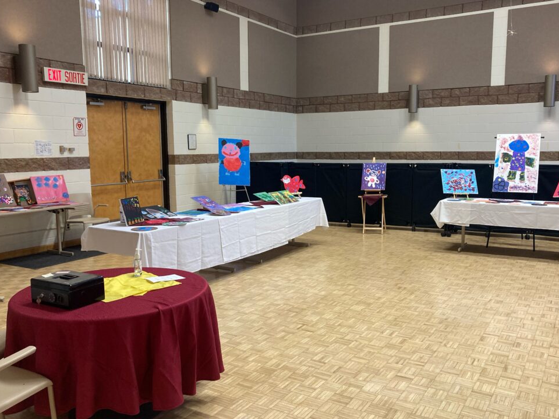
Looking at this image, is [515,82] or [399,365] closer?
[399,365]

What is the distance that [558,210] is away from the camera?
6.06 metres

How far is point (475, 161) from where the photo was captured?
9.83 metres

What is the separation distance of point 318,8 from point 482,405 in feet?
34.7

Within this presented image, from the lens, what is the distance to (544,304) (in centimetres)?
458

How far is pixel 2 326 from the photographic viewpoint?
13.3ft

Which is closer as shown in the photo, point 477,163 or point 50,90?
point 50,90

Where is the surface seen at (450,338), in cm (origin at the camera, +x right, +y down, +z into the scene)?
(138, 104, 376)

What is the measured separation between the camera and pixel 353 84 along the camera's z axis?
36.3 ft

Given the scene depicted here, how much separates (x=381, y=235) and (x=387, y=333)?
15.3 feet

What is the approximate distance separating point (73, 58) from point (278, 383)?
5.95 meters

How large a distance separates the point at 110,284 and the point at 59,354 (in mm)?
646

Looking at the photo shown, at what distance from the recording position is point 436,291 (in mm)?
5004

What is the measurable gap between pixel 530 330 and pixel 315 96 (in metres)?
8.82

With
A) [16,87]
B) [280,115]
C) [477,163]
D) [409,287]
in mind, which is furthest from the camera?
[280,115]

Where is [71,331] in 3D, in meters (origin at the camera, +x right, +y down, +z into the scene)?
(-0.97, 0.57, 2.22)

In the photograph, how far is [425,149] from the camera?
33.9 feet

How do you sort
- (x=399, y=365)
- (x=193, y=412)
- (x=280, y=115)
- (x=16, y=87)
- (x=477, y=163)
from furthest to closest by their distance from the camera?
(x=280, y=115) > (x=477, y=163) > (x=16, y=87) > (x=399, y=365) > (x=193, y=412)

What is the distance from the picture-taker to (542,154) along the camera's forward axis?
915 cm

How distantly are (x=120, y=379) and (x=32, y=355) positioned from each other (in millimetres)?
444

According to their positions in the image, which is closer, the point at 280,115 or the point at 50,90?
the point at 50,90

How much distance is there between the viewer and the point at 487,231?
315 inches

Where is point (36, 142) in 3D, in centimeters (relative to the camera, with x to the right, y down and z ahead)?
(-337, -93, 660)
